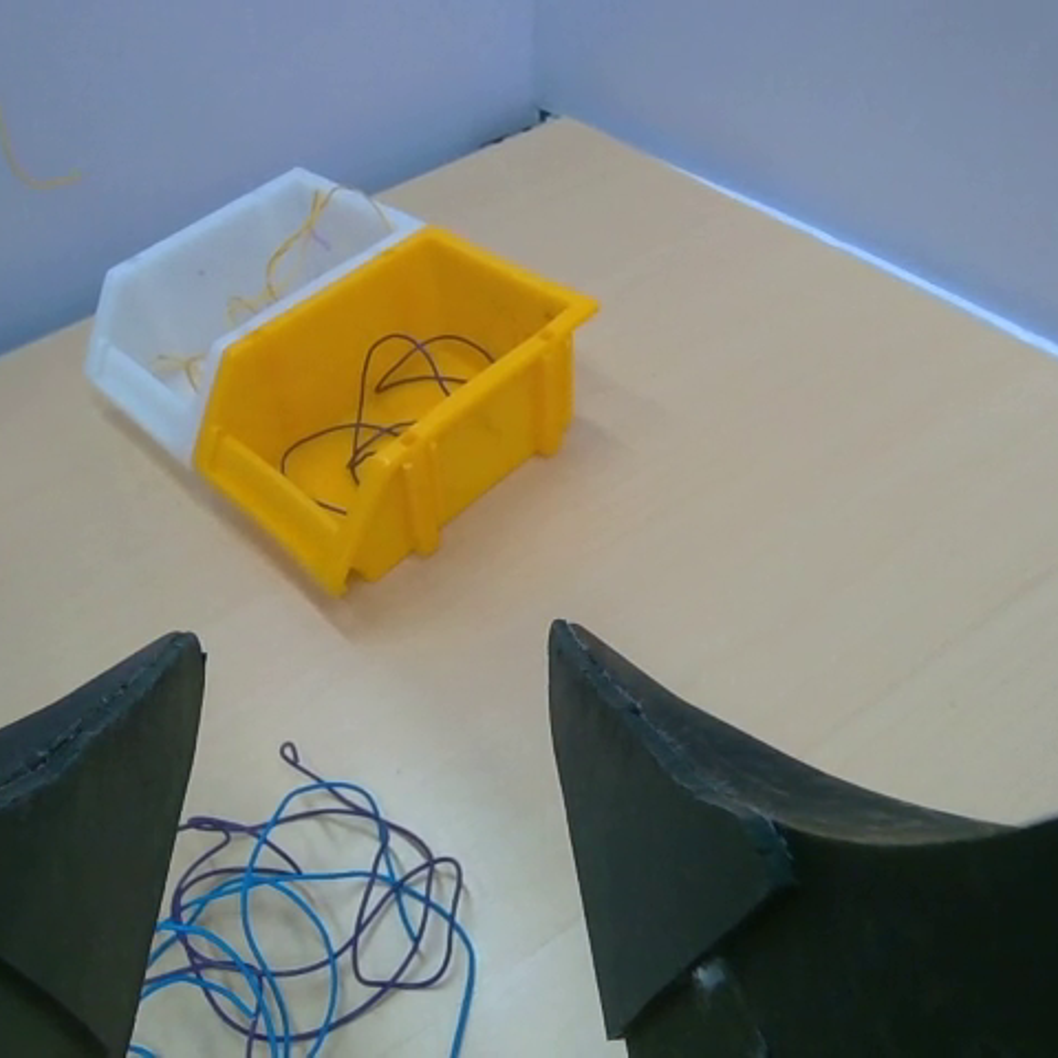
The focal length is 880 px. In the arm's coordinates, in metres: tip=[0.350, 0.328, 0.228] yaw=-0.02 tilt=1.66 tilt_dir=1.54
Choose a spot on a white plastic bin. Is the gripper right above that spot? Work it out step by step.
White plastic bin: at (175, 303)
Where the gripper would land: (459, 1011)
Gap right in the picture ≈ -0.139 m
Gap up in the picture ≈ 0.354 m
Picture right, in the arm's axes = (cos(yaw), sin(yaw)) = (cos(-0.02), sin(-0.02)) = (1.000, -0.020)
Picture up, in the arm's axes = (-sin(yaw), cos(yaw)) = (0.020, 1.000)
Move = gap right × picture right + gap up × picture up = -0.139 × (1.000, -0.020) + 0.354 × (0.020, 1.000) = (-0.132, 0.357) m
Target = tip + move = (0.350, 0.328) + (-0.132, 0.357) = (0.218, 0.685) m
Length of the move = √((-0.132)² + 0.357²) = 0.381 m
Lined up (within 0.02 m)? 0.381 ≥ 0.02, so no
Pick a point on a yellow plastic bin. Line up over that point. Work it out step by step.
Yellow plastic bin: at (371, 408)
Where the gripper would land: (459, 1011)
Gap right in the picture ≈ -0.033 m
Gap up in the picture ≈ 0.305 m
Picture right, in the arm's axes = (cos(yaw), sin(yaw)) = (cos(-0.02), sin(-0.02)) = (1.000, -0.020)
Picture up, in the arm's axes = (-sin(yaw), cos(yaw)) = (0.020, 1.000)
Move = gap right × picture right + gap up × picture up = -0.033 × (1.000, -0.020) + 0.305 × (0.020, 1.000) = (-0.027, 0.306) m
Target = tip + move = (0.350, 0.328) + (-0.027, 0.306) = (0.323, 0.634) m
Length of the move = √((-0.027)² + 0.306²) = 0.307 m
Lined up before moving (within 0.02 m)? 0.307 ≥ 0.02, so no
